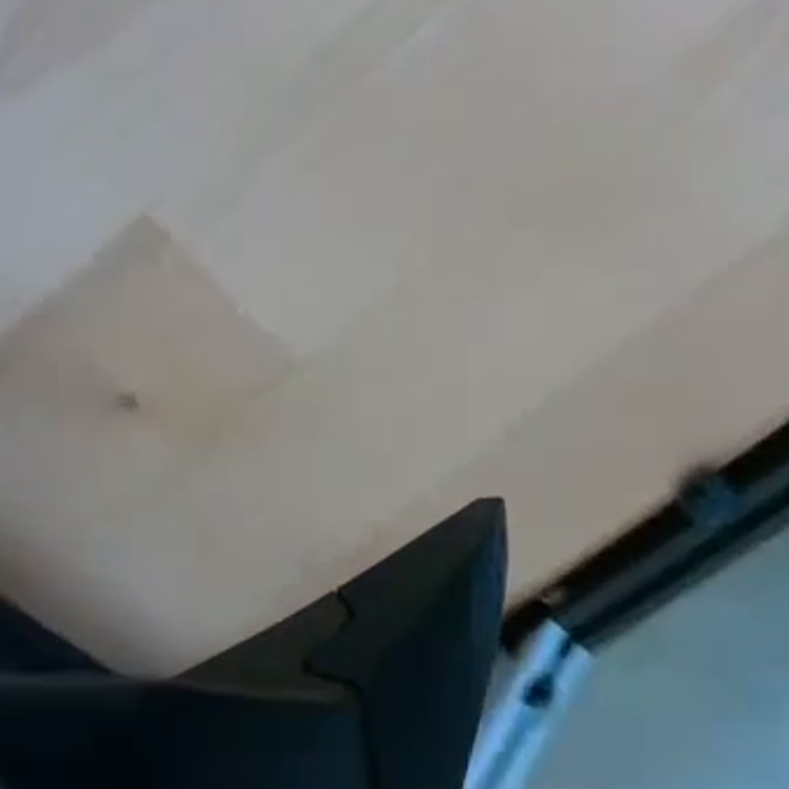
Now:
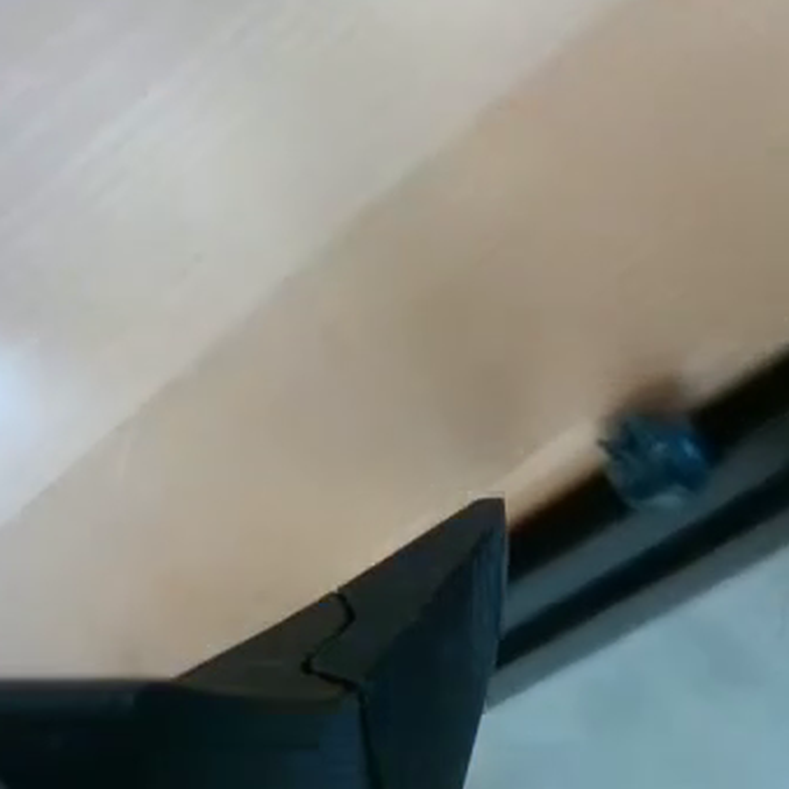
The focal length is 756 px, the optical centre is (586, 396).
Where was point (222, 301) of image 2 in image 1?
[461, 423]
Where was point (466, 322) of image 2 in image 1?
[594, 426]
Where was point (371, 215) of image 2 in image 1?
[549, 376]
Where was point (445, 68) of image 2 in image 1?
[594, 307]
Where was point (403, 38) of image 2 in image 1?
[575, 294]
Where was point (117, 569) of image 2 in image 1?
hidden
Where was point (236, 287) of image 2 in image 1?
[470, 415]
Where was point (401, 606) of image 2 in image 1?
on the gripper
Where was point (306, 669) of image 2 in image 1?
on the gripper
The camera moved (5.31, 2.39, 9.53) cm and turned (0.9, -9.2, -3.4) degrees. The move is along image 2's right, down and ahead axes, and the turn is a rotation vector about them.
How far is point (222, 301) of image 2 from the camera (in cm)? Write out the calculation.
Same point in image 1: (461, 423)
Lens distortion: small
With the camera's turn undone = (461, 423) rotated by (-0.9, 9.2, 3.4) degrees = (582, 431)
Parallax in x = 582 - 222 = 360 px
Pixels from centre = 582 - 586 = -4 px
Depth = (focal length * move right - pixels from centre * move ahead) / parallax = (756 * 5.31 - (-4) * 9.53) / 360 = (4014.36 - (-38.12)) / 360 = 4052.48 / 360 = 11.3 cm
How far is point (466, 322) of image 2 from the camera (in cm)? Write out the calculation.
Same point in image 1: (594, 426)
Lens distortion: small
With the camera's turn undone = (594, 426) rotated by (-0.9, 9.2, 3.4) degrees = (714, 443)
Parallax in x = 714 - 466 = 248 px
Pixels from centre = 714 - 586 = 128 px
Depth = (focal length * move right - pixels from centre * move ahead) / parallax = (756 * 5.31 - 128 * 9.53) / 248 = (4014.36 - 1219.84) / 248 = 2794.52 / 248 = 11.3 cm
